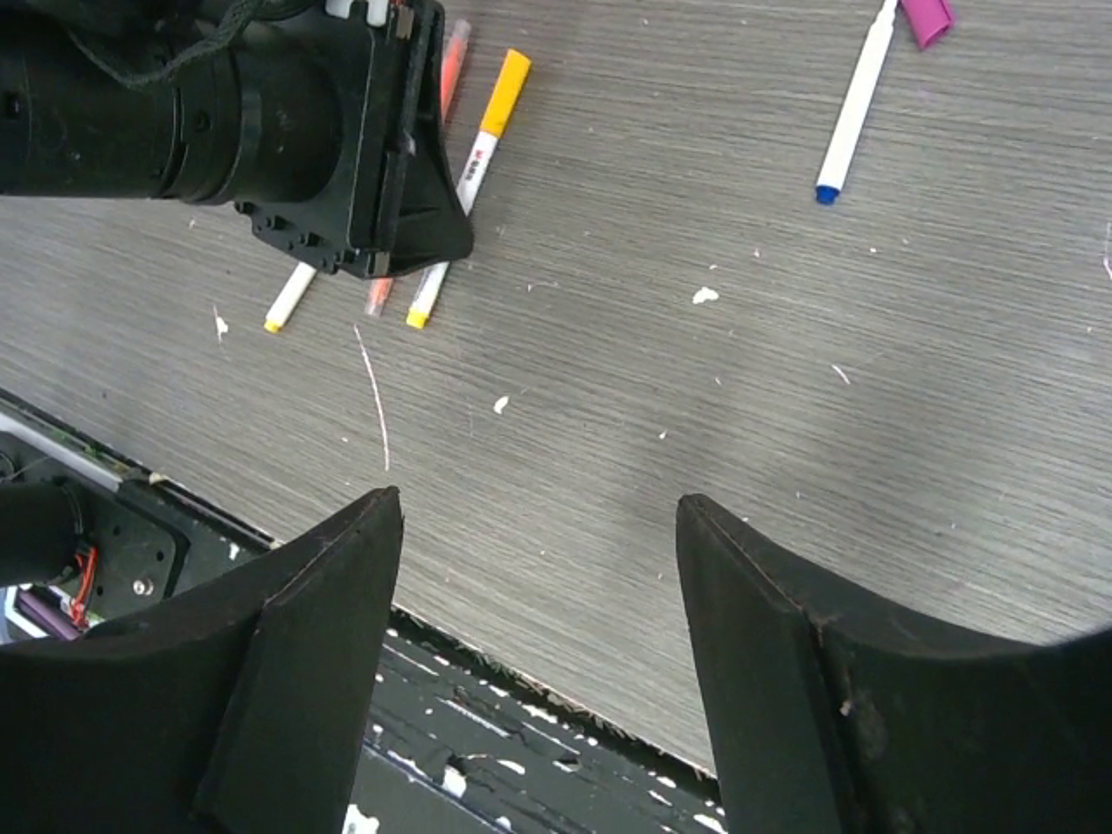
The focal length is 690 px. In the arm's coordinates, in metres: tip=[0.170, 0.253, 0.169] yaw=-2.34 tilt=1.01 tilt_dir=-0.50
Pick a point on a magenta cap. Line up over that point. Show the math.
Magenta cap: at (928, 33)
Spot straight below the gripper: (683, 494)
Offset right in the image ≈ 0.100 m
Offset up in the image ≈ 0.176 m
Image right, in the arm's axes = (cos(yaw), sin(yaw)) = (cos(-2.34), sin(-2.34)) = (-0.696, -0.718)
Image up, in the arm's axes = (-sin(yaw), cos(yaw)) = (0.718, -0.696)
Move = offset right × image right + offset up × image up = 0.100 × (-0.696, -0.718) + 0.176 × (0.718, -0.696) = (0.057, -0.194) m
Target = tip + move = (0.170, 0.253) + (0.057, -0.194) = (0.227, 0.059) m
Length of the move = √(0.057² + (-0.194)²) = 0.202 m
Lined up before moving (within 0.02 m)? 0.202 ≥ 0.02, so no
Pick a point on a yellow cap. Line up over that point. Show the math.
Yellow cap: at (515, 68)
Spot straight below the gripper: (683, 494)
Offset right in the image ≈ -0.073 m
Offset up in the image ≈ 0.201 m
Image right, in the arm's axes = (cos(yaw), sin(yaw)) = (cos(-2.34), sin(-2.34)) = (-0.696, -0.718)
Image up, in the arm's axes = (-sin(yaw), cos(yaw)) = (0.718, -0.696)
Move = offset right × image right + offset up × image up = -0.073 × (-0.696, -0.718) + 0.201 × (0.718, -0.696) = (0.195, -0.087) m
Target = tip + move = (0.170, 0.253) + (0.195, -0.087) = (0.365, 0.166) m
Length of the move = √(0.195² + (-0.087)²) = 0.214 m
Lined up before moving (within 0.02 m)? 0.214 ≥ 0.02, so no
